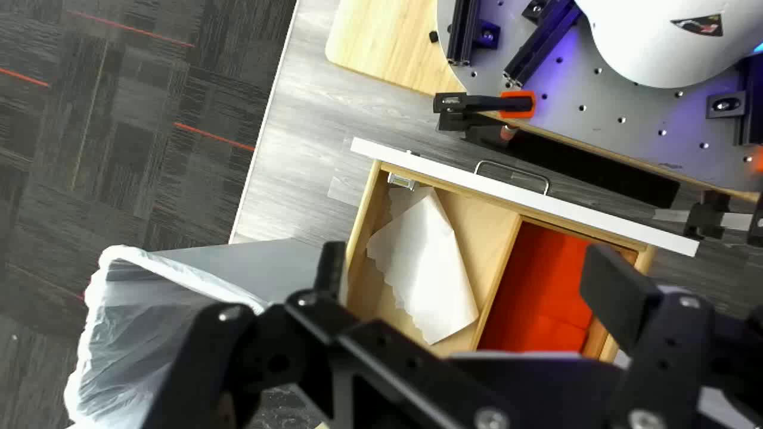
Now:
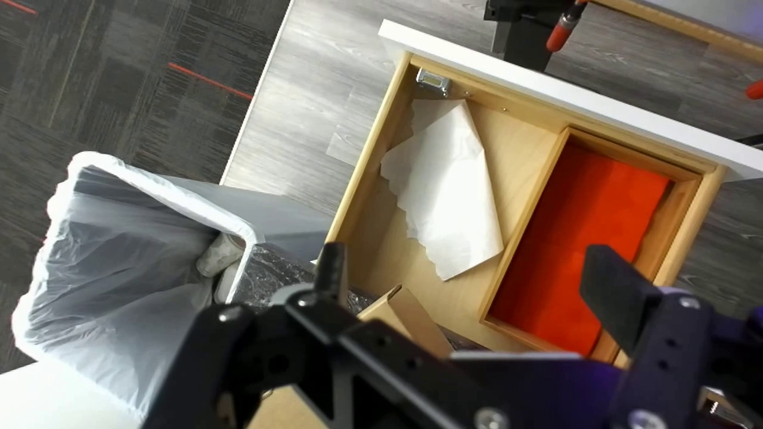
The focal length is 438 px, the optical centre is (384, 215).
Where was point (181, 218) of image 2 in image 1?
hidden
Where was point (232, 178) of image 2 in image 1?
[243, 225]
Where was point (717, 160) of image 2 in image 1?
[644, 244]
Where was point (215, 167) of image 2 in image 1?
[226, 216]
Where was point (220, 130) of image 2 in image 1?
[227, 182]
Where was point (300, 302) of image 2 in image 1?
on the gripper
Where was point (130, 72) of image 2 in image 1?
[140, 134]
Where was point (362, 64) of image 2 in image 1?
[353, 110]
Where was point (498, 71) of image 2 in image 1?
[454, 178]
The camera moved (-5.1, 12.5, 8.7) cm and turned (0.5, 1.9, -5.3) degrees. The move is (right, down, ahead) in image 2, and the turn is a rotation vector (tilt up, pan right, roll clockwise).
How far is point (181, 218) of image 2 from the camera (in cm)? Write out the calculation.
Match in image 1: hidden, so can't triangulate
Depth ≈ 101.5 cm
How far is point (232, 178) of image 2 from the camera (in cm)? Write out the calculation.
Match in image 1: (243, 225)
Lens distortion: small
Corrected for the turn = (243, 225) rotated by (-0.5, -1.9, 5.3) degrees = (226, 215)
Disparity in y = 215 - 178 = 37 px
Pixels from centre = 215 - 215 = 0 px
Depth = (focal length × move down - pixels from centre × move ahead) / disparity = (438 × 12.5 - 0 × 8.7) / 37 = (5475 - 0) / 37 = 5475 / 37 = 148.0 cm
